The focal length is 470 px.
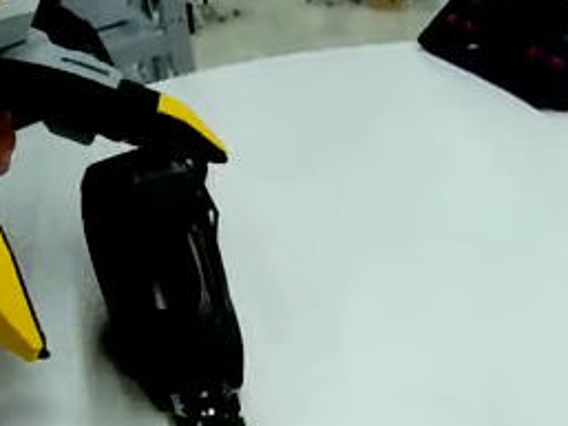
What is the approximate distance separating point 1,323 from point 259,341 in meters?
0.110

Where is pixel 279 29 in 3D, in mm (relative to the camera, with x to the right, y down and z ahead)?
(-19, -1228, 2952)

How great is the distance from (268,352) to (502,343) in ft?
0.340

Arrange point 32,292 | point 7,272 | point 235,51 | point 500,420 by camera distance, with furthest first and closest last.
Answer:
point 235,51
point 32,292
point 500,420
point 7,272

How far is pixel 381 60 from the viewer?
0.490 m

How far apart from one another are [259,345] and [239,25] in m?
3.253

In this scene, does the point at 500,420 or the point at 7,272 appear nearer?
the point at 7,272

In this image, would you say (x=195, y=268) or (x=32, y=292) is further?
(x=32, y=292)

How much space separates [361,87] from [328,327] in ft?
0.928

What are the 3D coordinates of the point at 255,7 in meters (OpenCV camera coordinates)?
(-0.211, -1.679, 3.539)

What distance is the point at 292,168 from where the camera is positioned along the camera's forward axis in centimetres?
30.2

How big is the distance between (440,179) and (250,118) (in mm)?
168

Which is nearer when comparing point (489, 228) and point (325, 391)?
point (325, 391)

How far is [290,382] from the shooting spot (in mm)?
177

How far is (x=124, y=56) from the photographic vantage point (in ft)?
3.378

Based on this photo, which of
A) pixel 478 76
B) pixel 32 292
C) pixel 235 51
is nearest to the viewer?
pixel 32 292

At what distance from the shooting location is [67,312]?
0.710 ft

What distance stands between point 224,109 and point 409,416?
32.1 cm

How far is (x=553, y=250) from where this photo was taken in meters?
0.232

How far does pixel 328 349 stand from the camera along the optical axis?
0.188 m

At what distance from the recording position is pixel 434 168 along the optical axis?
0.296m

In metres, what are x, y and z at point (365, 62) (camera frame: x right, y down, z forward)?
(0.087, -0.164, 0.482)

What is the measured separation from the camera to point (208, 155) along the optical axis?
22.1cm
